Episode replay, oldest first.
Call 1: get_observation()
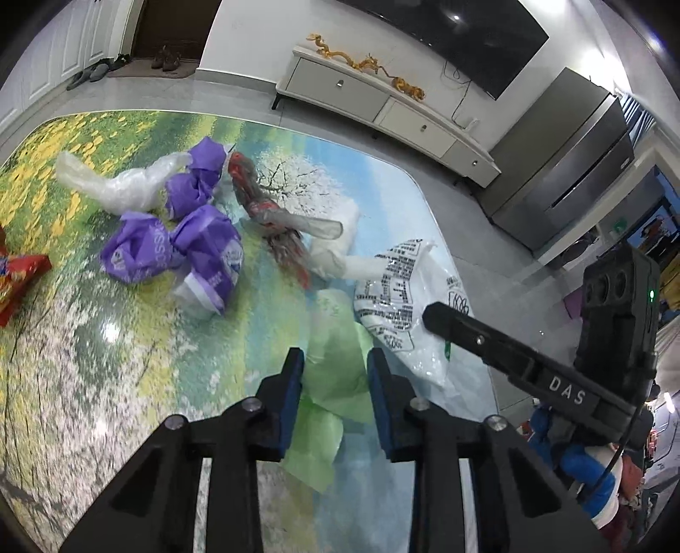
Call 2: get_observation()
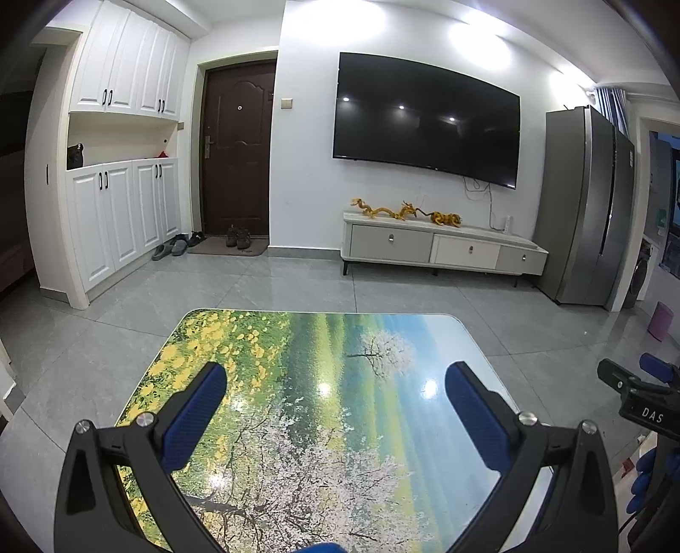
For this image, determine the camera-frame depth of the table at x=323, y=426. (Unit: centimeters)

29.3 centimeters

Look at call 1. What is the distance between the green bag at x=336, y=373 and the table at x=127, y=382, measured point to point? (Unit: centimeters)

11.3 centimeters

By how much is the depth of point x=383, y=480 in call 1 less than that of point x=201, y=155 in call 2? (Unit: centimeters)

218.6 centimeters

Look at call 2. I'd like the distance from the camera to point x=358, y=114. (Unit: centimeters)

159.2 centimeters

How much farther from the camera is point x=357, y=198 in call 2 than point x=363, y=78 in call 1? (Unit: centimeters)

77.2 centimeters

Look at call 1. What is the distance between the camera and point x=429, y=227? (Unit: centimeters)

29.8 centimeters

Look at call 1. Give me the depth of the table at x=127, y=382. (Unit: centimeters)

9.8 centimeters

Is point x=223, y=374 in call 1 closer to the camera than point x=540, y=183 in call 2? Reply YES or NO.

YES

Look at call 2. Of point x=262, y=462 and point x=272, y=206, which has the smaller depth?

point x=262, y=462

